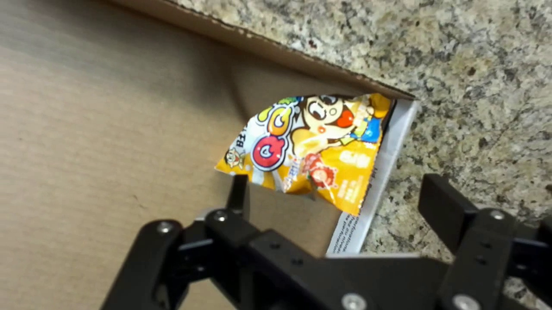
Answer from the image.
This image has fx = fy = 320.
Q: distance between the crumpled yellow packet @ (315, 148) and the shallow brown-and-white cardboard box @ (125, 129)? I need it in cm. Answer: 12.8
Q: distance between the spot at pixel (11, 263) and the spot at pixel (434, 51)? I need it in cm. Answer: 33.7
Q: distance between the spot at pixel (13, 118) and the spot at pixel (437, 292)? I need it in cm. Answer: 24.8
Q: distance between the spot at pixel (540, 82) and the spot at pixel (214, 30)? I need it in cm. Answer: 25.2
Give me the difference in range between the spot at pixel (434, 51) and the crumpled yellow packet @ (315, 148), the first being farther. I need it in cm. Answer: 5.3
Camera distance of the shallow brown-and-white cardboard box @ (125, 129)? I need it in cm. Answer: 21.2
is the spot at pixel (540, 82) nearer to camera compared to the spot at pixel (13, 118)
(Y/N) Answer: N
